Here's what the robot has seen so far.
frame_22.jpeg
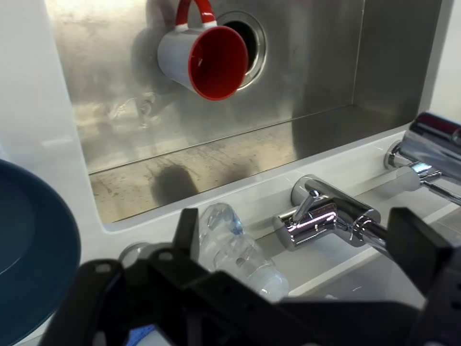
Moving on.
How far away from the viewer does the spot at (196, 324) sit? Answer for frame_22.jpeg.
9.6 cm
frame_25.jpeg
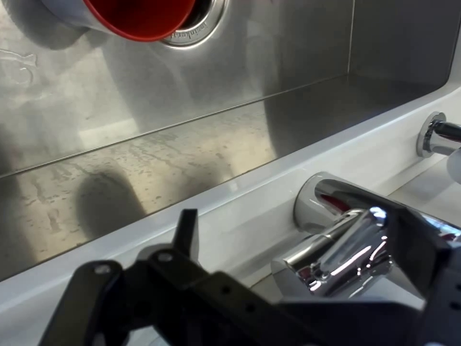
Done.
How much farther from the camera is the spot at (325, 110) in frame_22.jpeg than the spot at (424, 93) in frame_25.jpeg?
28.5 cm
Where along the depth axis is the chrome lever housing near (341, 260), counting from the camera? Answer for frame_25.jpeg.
21.2 cm
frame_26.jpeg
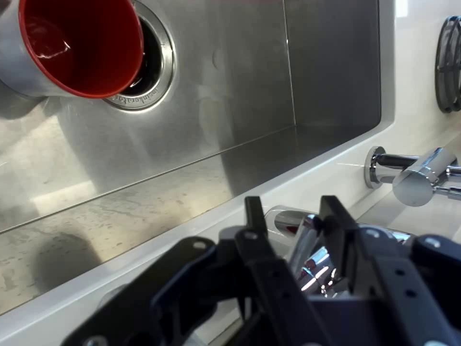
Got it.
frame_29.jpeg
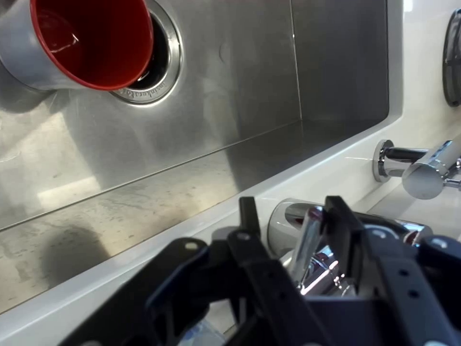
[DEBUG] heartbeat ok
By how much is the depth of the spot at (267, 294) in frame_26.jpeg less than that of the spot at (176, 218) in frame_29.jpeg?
18.2 cm
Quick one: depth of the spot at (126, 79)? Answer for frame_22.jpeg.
48.2 cm
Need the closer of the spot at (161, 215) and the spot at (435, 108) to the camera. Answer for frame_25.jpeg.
the spot at (161, 215)
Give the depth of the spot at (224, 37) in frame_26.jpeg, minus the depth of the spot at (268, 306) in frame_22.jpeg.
38.7 cm
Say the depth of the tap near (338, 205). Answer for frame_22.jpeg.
43.6 cm
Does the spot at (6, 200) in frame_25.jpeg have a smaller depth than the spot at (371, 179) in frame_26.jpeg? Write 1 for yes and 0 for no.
1
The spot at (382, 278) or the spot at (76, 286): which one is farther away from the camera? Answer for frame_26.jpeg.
the spot at (76, 286)
